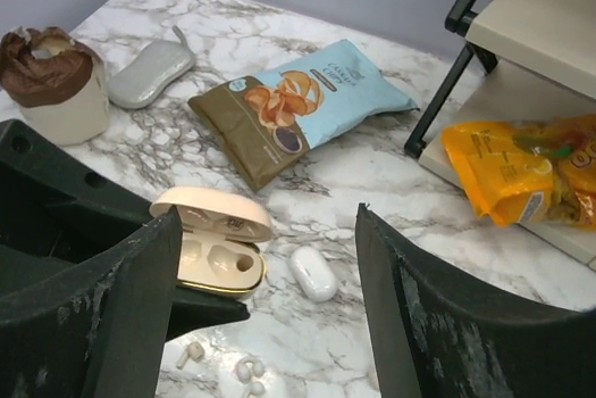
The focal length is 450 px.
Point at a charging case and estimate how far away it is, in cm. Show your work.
Pixel: (223, 224)
Edge pixels: (198, 288), (217, 192)
Apparent size = √((217 − 198)² + (288 − 192)²) = 98 px
Actual size ≈ 4.0 cm
Distance from the camera = focal length × actual size ÷ apparent size = 450 × 4.0 ÷ 98 = 18.4 cm
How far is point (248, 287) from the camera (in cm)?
19.0
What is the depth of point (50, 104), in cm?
56.3
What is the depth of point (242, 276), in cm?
19.0
